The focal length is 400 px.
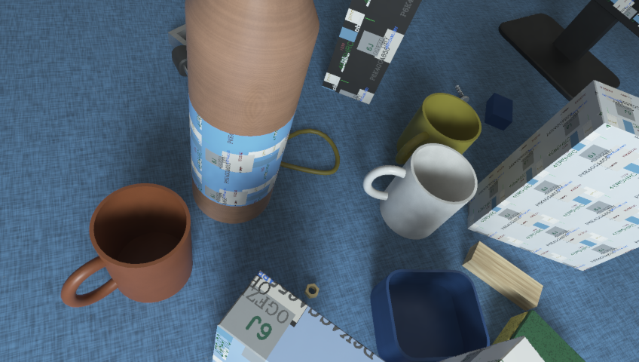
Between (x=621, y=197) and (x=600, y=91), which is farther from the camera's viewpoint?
(x=621, y=197)

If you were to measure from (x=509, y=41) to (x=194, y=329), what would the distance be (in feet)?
2.431

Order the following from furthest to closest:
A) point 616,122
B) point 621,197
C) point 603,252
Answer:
1. point 603,252
2. point 621,197
3. point 616,122

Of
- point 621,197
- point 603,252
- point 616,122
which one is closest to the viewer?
point 616,122

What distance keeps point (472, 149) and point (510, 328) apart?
0.259m

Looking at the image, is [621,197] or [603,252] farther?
[603,252]

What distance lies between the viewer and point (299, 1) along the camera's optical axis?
238 mm

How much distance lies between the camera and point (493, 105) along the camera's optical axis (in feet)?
2.020

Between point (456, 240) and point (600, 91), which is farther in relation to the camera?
point (456, 240)

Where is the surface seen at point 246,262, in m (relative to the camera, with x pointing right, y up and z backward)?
(-0.076, -0.084, -0.412)

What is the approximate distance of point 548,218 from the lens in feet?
1.470

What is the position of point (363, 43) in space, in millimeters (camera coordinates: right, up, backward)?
(56, 174, -501)

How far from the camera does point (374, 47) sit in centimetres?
50.3

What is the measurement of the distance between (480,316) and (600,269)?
0.247 metres

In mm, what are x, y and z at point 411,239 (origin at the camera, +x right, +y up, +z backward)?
(111, -70, -476)

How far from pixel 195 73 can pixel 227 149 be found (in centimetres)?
6.8

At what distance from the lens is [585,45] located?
736mm

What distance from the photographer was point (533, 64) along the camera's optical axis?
738 millimetres

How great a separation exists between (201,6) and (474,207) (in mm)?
404

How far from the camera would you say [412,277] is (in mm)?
418

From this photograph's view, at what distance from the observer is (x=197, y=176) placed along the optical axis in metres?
0.379

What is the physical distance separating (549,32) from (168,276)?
84.7 centimetres

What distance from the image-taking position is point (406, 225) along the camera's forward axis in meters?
0.455
